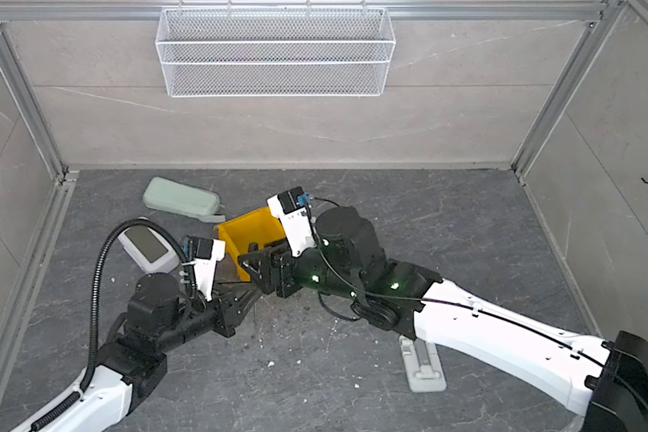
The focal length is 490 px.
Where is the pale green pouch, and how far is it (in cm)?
(185, 199), 113.1 cm
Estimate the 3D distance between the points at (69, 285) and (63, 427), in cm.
56.2
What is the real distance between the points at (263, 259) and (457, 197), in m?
0.696
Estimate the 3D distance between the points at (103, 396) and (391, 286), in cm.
35.8
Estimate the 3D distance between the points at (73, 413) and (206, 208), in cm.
62.8
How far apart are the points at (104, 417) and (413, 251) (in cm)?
74.0
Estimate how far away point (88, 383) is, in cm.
56.2
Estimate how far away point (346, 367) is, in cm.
90.5
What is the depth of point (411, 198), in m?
1.183
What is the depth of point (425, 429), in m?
0.838
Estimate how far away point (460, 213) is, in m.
1.151
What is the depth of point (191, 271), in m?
0.689
